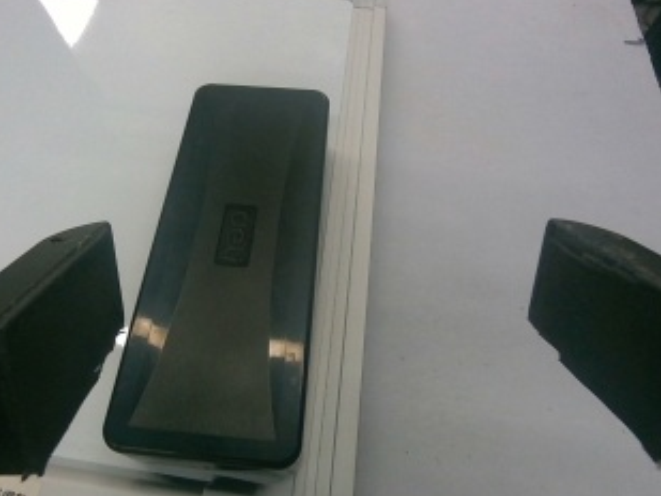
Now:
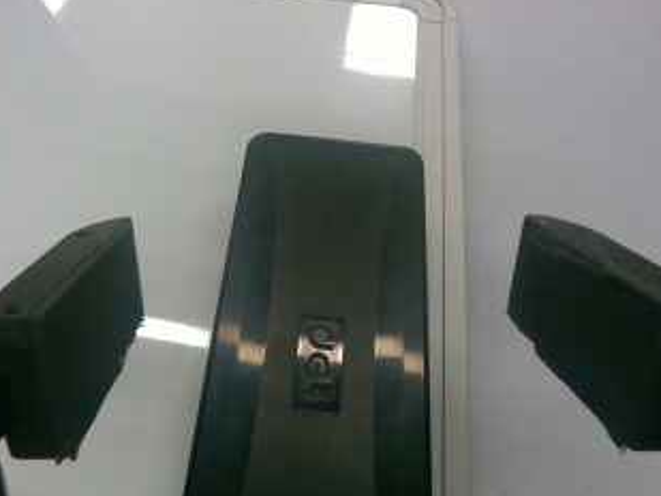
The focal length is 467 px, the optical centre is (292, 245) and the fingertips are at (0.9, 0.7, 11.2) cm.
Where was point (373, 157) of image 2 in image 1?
[288, 98]
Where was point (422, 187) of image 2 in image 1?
[326, 120]
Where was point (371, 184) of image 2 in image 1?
[285, 121]
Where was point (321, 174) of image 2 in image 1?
[248, 113]
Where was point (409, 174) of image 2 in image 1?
[315, 110]
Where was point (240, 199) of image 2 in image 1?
[182, 144]
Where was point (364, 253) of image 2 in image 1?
[275, 166]
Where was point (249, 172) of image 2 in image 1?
[192, 118]
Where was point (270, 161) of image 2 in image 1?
[209, 108]
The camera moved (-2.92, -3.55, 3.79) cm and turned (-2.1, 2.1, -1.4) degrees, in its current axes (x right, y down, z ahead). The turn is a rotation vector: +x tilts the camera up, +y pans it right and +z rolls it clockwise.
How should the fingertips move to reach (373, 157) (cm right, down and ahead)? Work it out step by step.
In image 1: (288, 98)
Lens distortion: small
With the camera's turn undone = (288, 98) rotated by (2.1, -2.1, 1.4) degrees = (275, 79)
Shift in x = 275 - 373 = -98 px
Pixels from centre = 275 - 292 = -17 px
Depth = (focal length · move right - pixels from centre · move ahead) / shift = (467 · (-2.92) - (-17) · 3.79) / (-98) = (-1363.64 - (-64.43)) / (-98) = -1299.21 / (-98) = 13.3 cm
Right of the camera = (x - centre x) · depth / focal length = (373 - 292) · 13.3 / 467 = 2.3 cm
Down from the camera = (y - centre y) · depth / focal length = (157 - 245) · 13.3 / 467 = -2.5 cm
From the fingertips = (right, down, depth) - fingertips = (2.3, -2.5, 13.3) - (0.9, 0.7, 11.2) = (1.4, -3.2, 2.1) cm
Between the fingers? no
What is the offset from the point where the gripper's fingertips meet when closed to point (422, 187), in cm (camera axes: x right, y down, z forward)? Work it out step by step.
In image 1: (326, 120)
Lens distortion: small
With the camera's turn undone = (326, 120) rotated by (2.1, -2.1, 1.4) degrees = (312, 102)
Shift in x = 312 - 422 = -110 px
Pixels from centre = 312 - 292 = 20 px
Depth = (focal length · move right - pixels from centre · move ahead) / shift = (467 · (-2.92) - 20 · 3.79) / (-110) = (-1363.64 - 75.8) / (-110) = -1439.44 / (-110) = 13.1 cm
Right of the camera = (x - centre x) · depth / focal length = (422 - 292) · 13.1 / 467 = 3.6 cm
Down from the camera = (y - centre y) · depth / focal length = (187 - 245) · 13.1 / 467 = -1.6 cm
From the fingertips = (right, down, depth) - fingertips = (3.6, -1.6, 13.1) - (0.9, 0.7, 11.2) = (2.7, -2.3, 1.9) cm
Between the fingers? no
